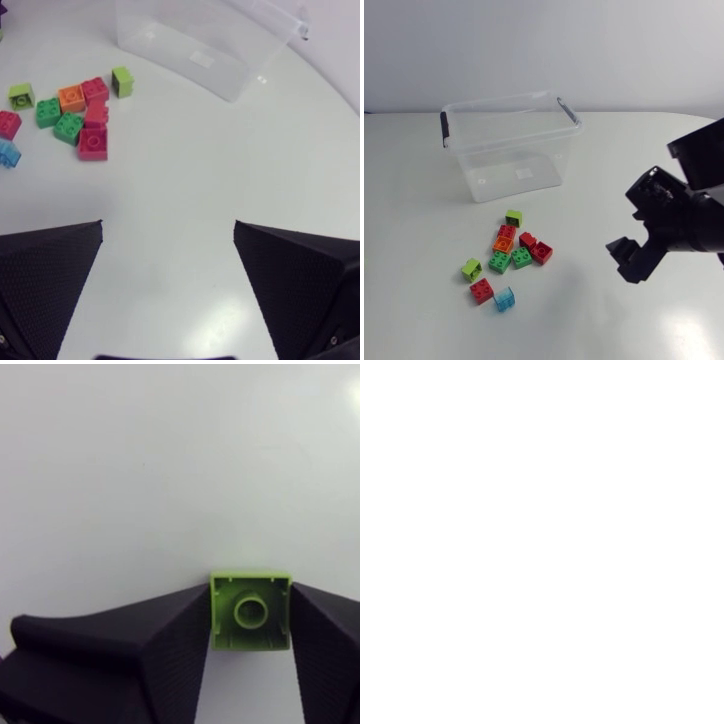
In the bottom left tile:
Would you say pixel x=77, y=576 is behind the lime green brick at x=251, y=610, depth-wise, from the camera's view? yes
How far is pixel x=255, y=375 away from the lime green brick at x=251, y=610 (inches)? 4.7 inches
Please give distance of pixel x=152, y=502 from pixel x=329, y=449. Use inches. 3.7 inches
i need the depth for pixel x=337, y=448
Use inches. 4.7 inches
